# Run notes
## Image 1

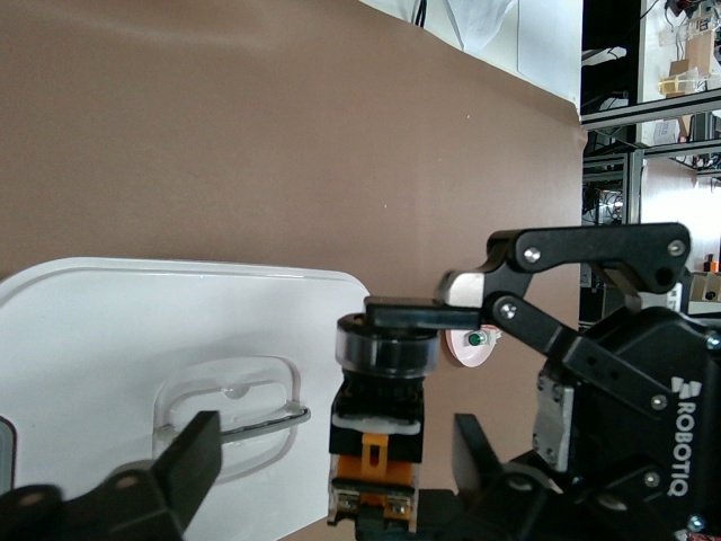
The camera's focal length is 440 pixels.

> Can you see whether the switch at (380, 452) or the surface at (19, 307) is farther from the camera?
surface at (19, 307)
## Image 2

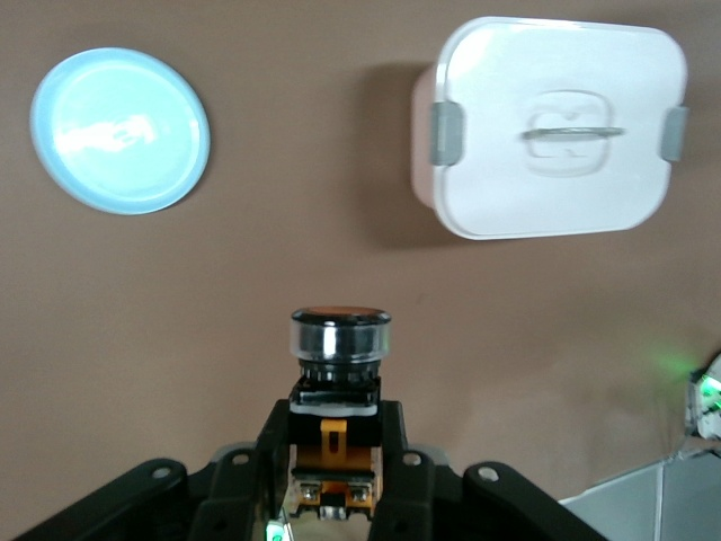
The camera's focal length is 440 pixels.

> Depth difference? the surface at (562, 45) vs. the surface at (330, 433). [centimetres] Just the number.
34.0
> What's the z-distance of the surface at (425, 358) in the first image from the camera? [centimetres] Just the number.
16.4
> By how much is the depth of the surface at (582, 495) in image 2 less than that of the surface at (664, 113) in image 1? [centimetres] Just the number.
25.0
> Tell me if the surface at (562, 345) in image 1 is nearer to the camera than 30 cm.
Yes.
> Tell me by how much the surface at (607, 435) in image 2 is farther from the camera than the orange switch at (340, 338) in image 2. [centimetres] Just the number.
73.0
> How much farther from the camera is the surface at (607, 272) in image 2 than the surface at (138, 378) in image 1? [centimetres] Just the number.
47.9
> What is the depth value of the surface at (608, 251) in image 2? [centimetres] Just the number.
75.7
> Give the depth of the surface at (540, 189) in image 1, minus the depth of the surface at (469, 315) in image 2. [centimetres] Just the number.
33.3
